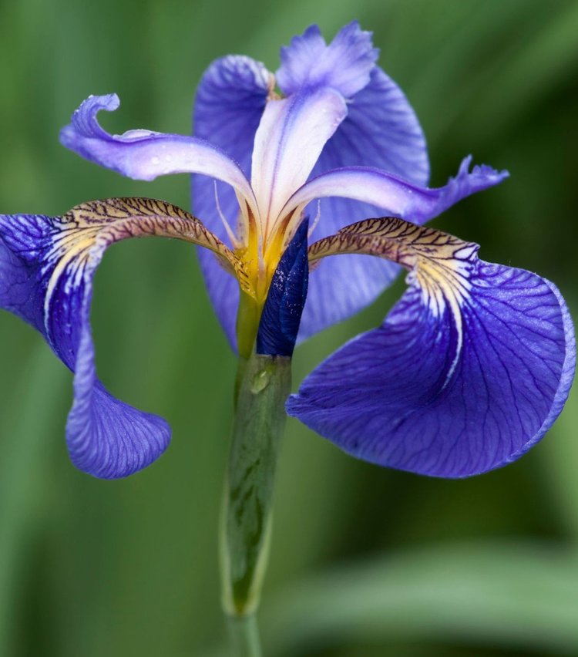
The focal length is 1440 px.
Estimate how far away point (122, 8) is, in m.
0.288
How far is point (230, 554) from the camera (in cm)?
21.2
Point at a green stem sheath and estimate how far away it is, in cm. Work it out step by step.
Position in the image: (250, 487)
Edge pixels: (239, 654), (264, 355)
Span in the image = √((264 - 239)² + (654 - 355)²) = 300 px
True span ≈ 4.3 cm
Distance = focal length · true span / span in the image = 1440 · 4.3 / 300 = 20.6 cm
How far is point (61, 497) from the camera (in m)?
0.302
